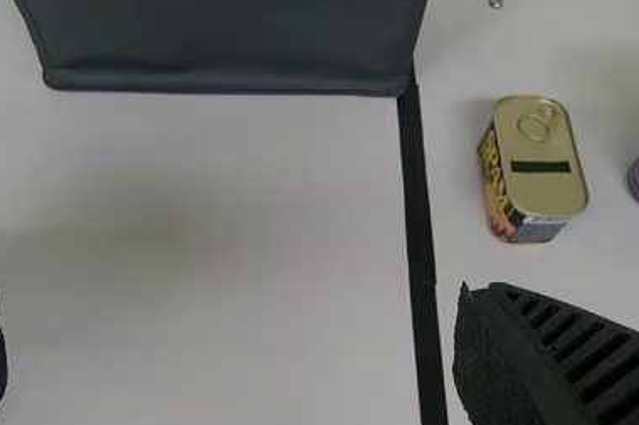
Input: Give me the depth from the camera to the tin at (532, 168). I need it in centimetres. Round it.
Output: around 46 centimetres
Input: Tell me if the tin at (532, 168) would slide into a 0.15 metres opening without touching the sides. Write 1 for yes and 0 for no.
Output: 1
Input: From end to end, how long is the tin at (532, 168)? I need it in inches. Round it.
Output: around 4 inches
